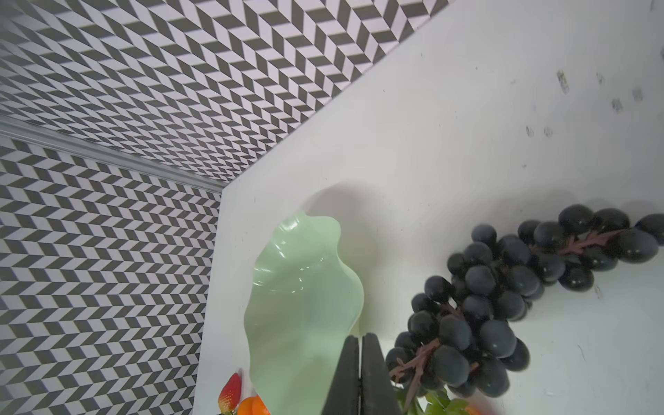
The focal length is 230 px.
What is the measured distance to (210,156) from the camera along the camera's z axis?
24.01 inches

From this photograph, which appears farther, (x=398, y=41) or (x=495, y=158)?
(x=398, y=41)

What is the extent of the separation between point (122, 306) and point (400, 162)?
2.316 feet

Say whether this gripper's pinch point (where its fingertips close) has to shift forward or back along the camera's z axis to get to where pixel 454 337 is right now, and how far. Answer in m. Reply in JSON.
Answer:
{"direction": "forward", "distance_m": 0.030}

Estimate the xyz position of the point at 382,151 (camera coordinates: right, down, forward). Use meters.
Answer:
(0.059, -0.071, 0.300)

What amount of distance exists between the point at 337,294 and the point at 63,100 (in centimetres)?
60.8

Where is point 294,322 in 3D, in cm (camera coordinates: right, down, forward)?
(-5.9, 14.7, 32.7)

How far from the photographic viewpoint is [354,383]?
6.6 cm

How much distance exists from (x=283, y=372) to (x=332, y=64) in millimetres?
416

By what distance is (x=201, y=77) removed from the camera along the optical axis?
0.39m

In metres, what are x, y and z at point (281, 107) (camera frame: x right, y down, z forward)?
(-0.107, -0.186, 0.448)

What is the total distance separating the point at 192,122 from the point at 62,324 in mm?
490

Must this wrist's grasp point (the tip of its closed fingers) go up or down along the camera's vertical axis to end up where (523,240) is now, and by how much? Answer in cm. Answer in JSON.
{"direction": "up", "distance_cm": 3.2}

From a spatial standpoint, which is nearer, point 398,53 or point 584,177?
point 584,177

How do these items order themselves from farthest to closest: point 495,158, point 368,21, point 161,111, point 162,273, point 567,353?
point 162,273 > point 161,111 > point 368,21 > point 495,158 > point 567,353

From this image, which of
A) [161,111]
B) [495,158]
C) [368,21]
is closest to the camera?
[495,158]

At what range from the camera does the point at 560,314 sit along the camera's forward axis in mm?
157

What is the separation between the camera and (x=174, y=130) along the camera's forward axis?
519 mm

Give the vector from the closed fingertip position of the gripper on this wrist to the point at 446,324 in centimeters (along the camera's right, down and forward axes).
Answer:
(5.7, 0.9, 3.6)

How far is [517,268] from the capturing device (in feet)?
0.45

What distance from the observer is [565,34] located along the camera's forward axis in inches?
7.54

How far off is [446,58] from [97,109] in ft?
2.06

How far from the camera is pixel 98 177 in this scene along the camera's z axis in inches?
21.99

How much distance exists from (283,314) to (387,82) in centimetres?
33.9

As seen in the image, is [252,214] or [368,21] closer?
[368,21]

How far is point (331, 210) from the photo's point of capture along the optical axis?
343 mm

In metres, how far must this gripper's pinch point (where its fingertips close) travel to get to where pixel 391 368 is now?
0.06
